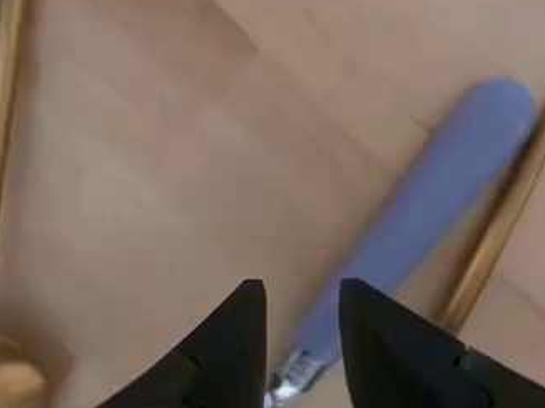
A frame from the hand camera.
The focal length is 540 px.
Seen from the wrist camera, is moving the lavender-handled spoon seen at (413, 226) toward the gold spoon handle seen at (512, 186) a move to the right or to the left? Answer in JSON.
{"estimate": "right"}

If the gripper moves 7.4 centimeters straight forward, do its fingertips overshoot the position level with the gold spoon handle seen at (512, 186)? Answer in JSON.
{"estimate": true}

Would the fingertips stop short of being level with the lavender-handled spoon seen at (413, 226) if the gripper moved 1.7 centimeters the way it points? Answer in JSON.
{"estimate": true}

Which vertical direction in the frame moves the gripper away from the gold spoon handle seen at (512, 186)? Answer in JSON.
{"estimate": "down"}

